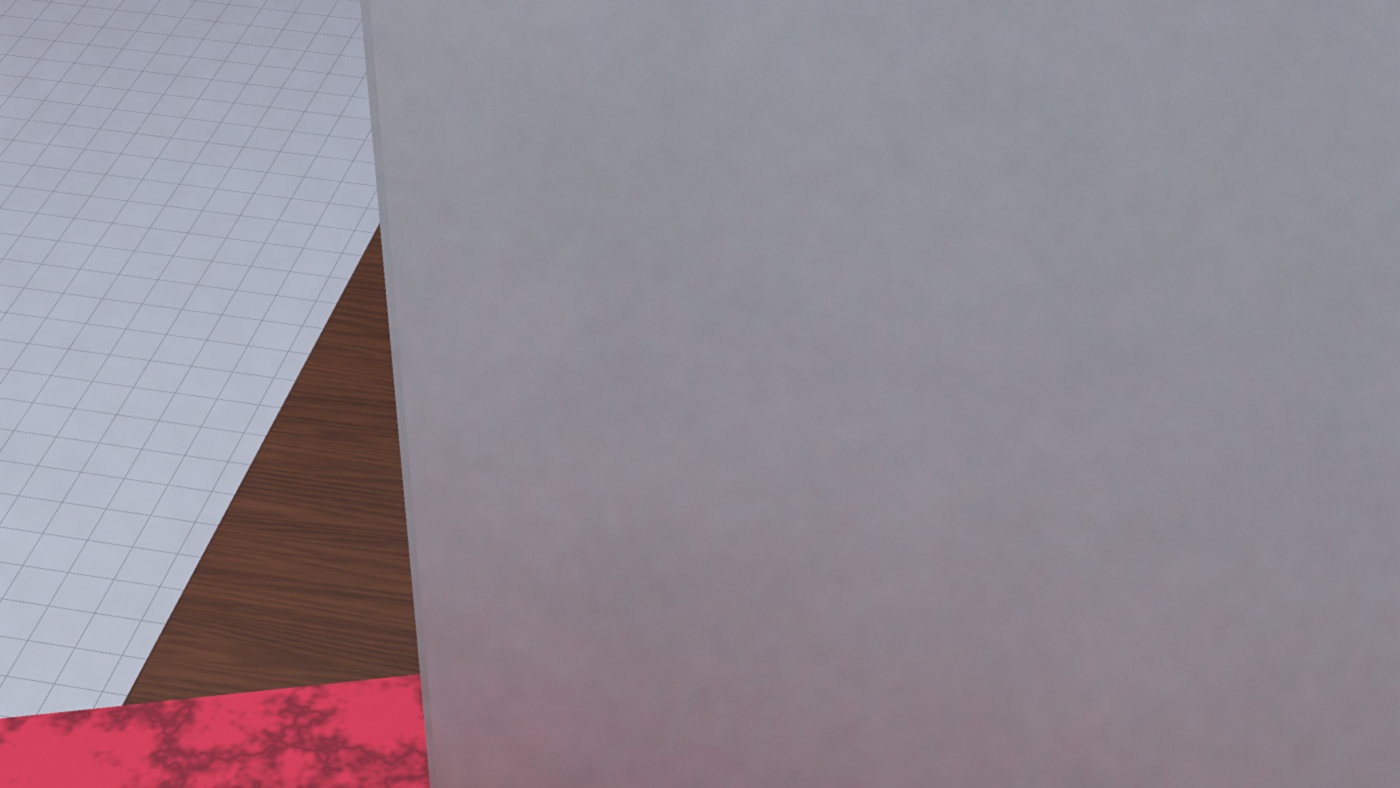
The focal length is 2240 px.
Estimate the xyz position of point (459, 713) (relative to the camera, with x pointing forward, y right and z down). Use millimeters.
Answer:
(727, -78, 104)

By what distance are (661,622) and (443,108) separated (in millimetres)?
187

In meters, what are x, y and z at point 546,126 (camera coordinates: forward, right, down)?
(0.579, -0.040, -0.069)

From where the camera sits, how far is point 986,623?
2.186ft

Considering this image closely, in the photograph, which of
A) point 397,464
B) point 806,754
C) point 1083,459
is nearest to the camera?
point 1083,459

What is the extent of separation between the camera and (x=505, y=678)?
0.71 m

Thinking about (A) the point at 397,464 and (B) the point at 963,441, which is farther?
(A) the point at 397,464

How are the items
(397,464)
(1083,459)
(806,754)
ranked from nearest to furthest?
(1083,459)
(806,754)
(397,464)

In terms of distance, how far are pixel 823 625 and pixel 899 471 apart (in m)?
0.07

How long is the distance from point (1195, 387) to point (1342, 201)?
6.8cm

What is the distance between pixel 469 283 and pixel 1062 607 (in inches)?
7.79

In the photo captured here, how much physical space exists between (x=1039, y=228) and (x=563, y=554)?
186 mm

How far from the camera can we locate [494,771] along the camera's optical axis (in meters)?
0.74

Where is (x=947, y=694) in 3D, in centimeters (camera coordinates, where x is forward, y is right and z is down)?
(68.8, 7.6, 9.2)

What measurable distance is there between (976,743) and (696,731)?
8.9cm

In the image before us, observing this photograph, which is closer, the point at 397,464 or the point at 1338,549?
the point at 1338,549

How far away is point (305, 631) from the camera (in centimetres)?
86.8

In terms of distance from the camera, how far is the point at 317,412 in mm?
970

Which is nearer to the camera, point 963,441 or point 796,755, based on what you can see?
point 963,441

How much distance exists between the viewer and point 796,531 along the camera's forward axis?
0.65m

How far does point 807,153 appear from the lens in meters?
0.57

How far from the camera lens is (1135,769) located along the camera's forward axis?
69.6 centimetres

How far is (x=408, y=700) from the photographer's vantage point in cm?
84.0
